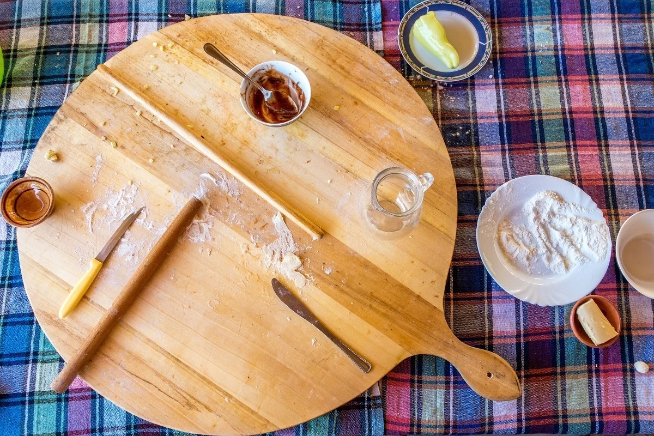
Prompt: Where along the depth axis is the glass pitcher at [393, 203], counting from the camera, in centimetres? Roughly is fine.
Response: Approximately 83 cm.

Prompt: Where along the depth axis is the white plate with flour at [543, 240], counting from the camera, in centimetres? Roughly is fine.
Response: Approximately 86 cm.

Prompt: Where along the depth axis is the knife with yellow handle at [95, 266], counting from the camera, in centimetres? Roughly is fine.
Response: Approximately 81 cm.

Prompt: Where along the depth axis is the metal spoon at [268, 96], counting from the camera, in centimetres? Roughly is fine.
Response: Approximately 84 cm.

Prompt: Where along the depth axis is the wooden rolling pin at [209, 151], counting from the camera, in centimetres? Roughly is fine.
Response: Approximately 83 cm.

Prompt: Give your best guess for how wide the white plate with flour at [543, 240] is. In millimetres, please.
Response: Maybe 215 mm.

